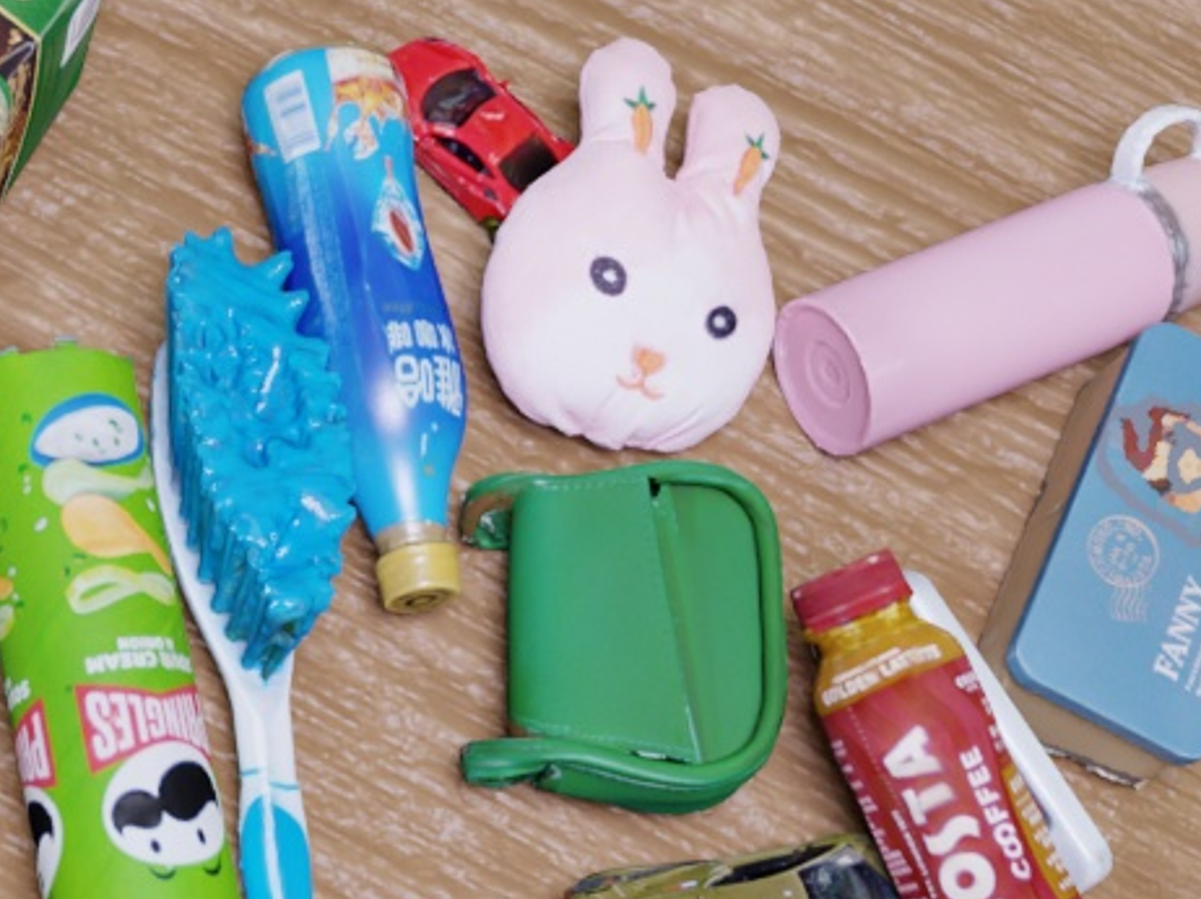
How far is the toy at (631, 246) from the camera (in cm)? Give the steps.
Edges: (628, 38), (628, 448)
Real size ≈ 15.9 cm
Apparent size = 448 − 38 = 410 px
Focal length ≈ 2390 px
Distance from the camera = focal length × real size ÷ apparent size = 2390 × 15.9 ÷ 410 = 92.7 cm
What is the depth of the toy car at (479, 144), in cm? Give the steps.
Edges: (389, 53), (528, 187)
Real size ≈ 7.7 cm
Apparent size = √((528 − 389)² + (187 − 53)²) = 193 px
Distance from the camera = focal length × real size ÷ apparent size = 2390 × 7.7 ÷ 193 = 95.4 cm
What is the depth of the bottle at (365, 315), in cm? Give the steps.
Edges: (307, 49), (429, 609)
Real size ≈ 21.7 cm
Apparent size = √((429 − 307)² + (609 − 49)²) = 573 px
Distance from the camera = focal length × real size ÷ apparent size = 2390 × 21.7 ÷ 573 = 90.5 cm
